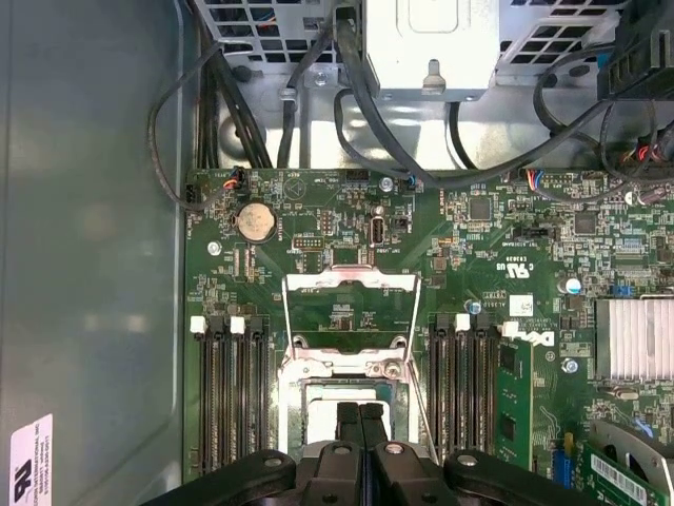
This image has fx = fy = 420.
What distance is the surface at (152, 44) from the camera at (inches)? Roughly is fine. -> 8 in
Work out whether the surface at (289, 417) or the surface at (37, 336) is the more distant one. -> the surface at (289, 417)
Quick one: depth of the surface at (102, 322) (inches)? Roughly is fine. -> 6 in
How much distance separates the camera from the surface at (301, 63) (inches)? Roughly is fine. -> 9 in
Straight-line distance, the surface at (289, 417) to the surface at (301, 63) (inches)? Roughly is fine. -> 8 in
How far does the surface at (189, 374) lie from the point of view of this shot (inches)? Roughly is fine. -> 9 in
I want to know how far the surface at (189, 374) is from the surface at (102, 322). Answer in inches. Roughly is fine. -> 3 in
